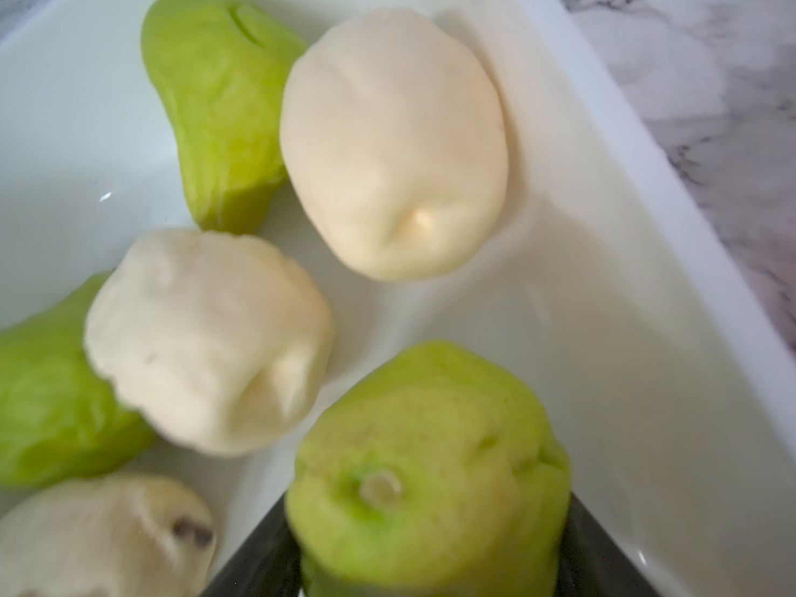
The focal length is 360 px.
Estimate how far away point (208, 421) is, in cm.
9.7
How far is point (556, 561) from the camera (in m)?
0.078
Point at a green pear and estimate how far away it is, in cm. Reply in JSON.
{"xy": [429, 476], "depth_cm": 6.6}
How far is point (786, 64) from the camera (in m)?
0.133
